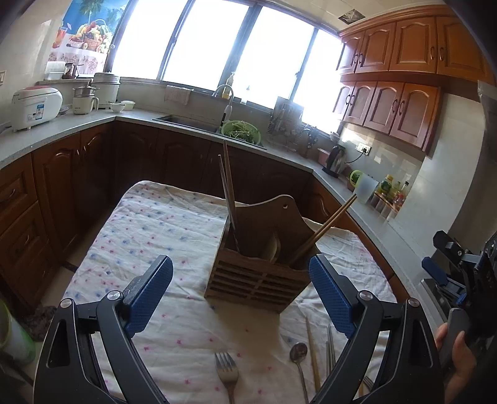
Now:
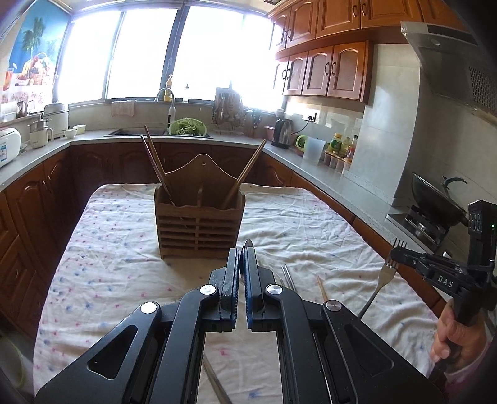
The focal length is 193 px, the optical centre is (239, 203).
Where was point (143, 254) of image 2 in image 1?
[184, 288]
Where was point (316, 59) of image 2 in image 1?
[384, 93]
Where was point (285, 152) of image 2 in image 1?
[334, 182]
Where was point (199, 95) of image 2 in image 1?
[258, 100]
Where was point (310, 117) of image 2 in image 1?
[364, 150]
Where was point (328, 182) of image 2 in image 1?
[374, 228]
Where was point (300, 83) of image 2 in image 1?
[364, 113]
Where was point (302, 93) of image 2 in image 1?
[364, 124]
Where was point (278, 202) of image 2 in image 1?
[328, 245]
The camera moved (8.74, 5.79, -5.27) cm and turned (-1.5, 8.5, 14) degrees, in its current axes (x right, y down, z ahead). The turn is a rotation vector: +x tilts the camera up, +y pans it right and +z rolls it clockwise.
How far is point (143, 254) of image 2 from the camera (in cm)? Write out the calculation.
Same point in image 1: (184, 288)
Lens distortion: too large to triangulate
Estimated depth: about 33.1 cm
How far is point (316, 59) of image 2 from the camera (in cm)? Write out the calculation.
Same point in image 1: (384, 93)
Lens distortion: too large to triangulate
Estimated depth: about 105.0 cm
